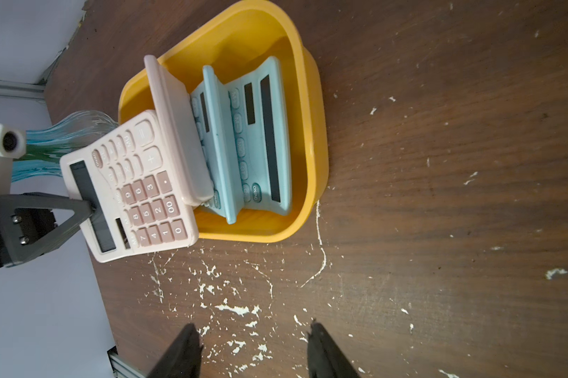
The displacement from the fingertips to the blue calculator located at (x=255, y=91) in the end-effector frame is 0.2cm to the right, 7.9cm up and 16.2cm forward.
